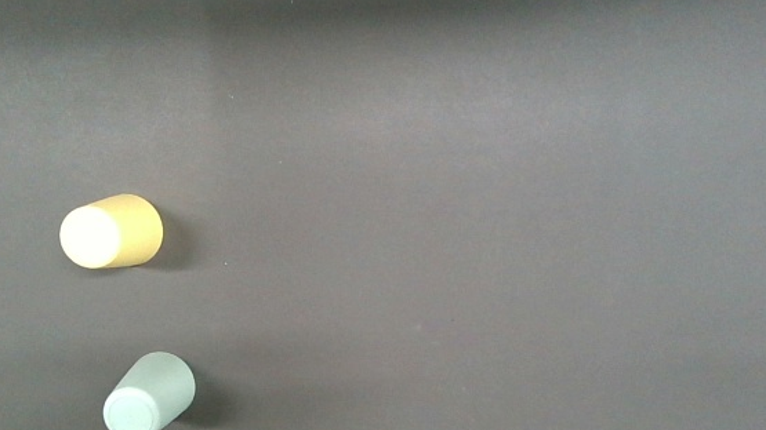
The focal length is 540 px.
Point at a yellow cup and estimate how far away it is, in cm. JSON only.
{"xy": [113, 232], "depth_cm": 48.4}
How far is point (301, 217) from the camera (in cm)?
55.9
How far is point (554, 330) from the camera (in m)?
0.576
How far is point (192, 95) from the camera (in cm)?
54.0
